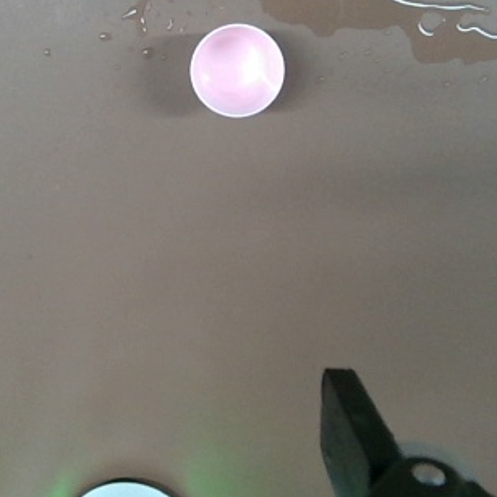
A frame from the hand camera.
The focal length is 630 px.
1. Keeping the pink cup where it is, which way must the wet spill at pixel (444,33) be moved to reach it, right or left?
left
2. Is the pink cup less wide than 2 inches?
no
